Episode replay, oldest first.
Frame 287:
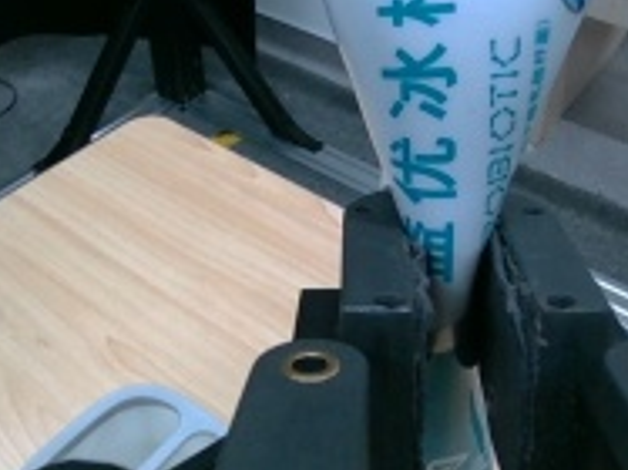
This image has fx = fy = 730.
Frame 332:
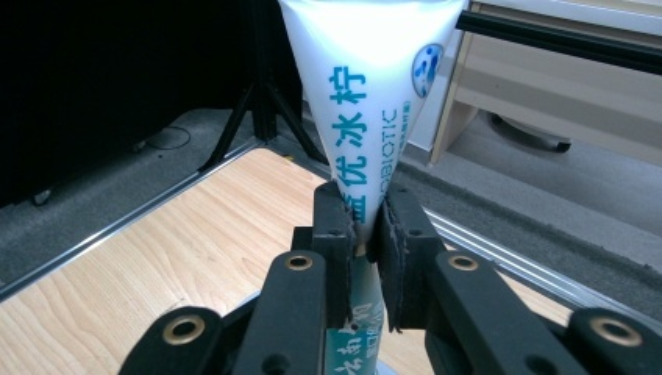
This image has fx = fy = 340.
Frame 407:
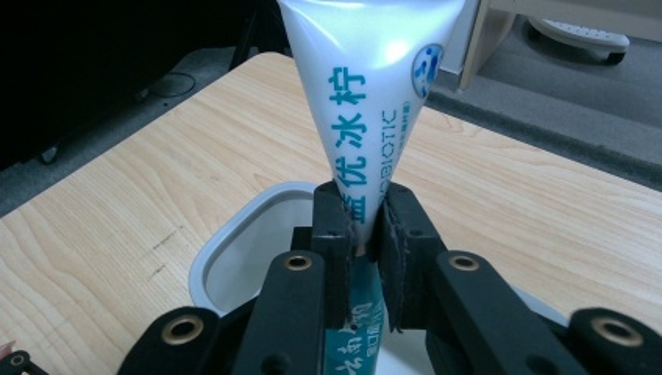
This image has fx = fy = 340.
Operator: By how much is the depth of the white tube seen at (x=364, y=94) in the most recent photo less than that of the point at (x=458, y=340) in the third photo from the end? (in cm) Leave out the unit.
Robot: 2.6
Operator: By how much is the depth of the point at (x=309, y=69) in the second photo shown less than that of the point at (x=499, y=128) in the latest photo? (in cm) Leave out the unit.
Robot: 113.8
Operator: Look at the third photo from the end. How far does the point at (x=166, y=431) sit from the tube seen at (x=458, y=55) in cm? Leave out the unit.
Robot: 37.1
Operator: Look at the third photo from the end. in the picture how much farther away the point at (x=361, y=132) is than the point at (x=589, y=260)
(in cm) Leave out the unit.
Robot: 26.9
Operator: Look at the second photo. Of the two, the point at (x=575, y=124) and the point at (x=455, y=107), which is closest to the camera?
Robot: point at (x=575, y=124)
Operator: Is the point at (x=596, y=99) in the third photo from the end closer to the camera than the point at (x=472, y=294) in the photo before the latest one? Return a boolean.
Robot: false
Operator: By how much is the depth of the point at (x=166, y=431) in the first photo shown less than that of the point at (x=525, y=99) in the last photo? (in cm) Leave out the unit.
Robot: 89.0
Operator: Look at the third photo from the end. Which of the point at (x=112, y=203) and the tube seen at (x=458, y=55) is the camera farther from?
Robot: point at (x=112, y=203)
